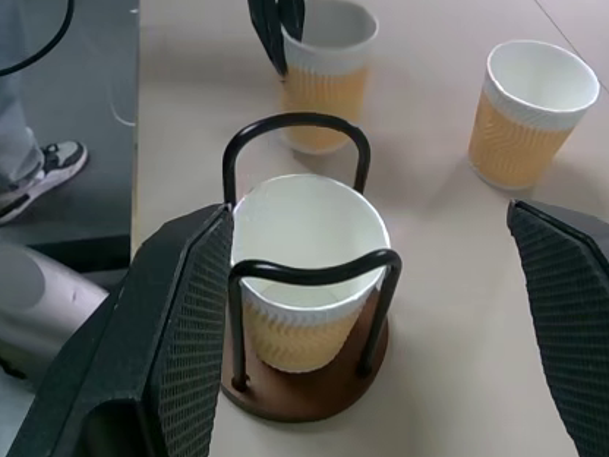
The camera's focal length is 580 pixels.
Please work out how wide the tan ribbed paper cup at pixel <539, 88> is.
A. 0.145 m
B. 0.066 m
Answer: B.
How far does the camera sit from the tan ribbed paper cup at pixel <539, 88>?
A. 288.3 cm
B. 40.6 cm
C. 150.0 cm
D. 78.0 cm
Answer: B.
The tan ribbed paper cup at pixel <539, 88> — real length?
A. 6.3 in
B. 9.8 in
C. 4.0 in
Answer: C.
